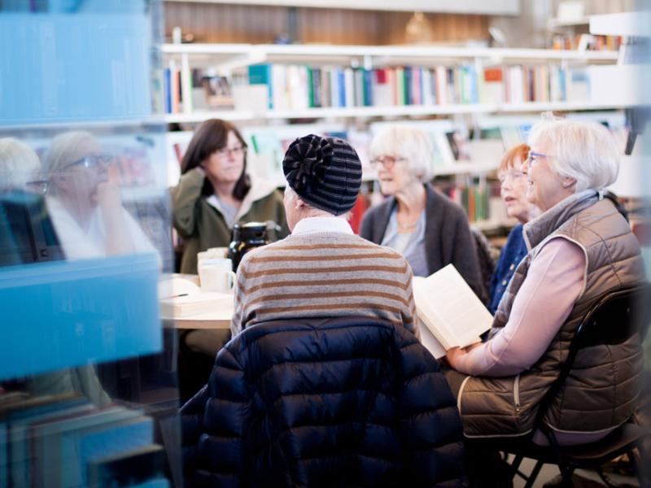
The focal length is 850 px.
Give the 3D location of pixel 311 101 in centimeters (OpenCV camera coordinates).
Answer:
(-10, -98, 582)

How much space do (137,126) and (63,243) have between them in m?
0.24

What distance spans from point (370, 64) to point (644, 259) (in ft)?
17.0

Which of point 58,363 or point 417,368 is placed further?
point 417,368

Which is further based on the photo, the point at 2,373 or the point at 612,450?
the point at 612,450

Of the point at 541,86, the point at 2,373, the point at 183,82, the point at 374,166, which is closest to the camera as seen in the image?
the point at 2,373

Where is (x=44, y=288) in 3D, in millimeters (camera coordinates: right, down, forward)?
(-475, 75, 1434)

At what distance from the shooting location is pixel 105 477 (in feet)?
4.94

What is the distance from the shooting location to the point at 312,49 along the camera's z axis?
5.74 meters

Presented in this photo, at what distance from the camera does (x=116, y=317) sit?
1474 mm

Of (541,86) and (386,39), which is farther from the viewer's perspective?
(386,39)

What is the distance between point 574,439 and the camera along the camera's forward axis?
2.37m

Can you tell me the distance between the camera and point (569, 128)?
101 inches

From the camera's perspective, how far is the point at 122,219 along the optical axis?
147 centimetres

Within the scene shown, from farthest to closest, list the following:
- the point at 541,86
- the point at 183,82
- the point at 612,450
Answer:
the point at 541,86, the point at 183,82, the point at 612,450

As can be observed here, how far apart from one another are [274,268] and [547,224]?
3.01 feet

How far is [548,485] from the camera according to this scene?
10.6 feet

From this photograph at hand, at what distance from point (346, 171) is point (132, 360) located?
34.0 inches

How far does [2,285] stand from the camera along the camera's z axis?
1.41 metres

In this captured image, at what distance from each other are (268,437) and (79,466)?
0.53 metres

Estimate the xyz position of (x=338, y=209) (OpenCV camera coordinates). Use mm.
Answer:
(32, -88, 2156)

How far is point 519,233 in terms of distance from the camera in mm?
3250

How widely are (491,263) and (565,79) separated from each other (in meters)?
4.10
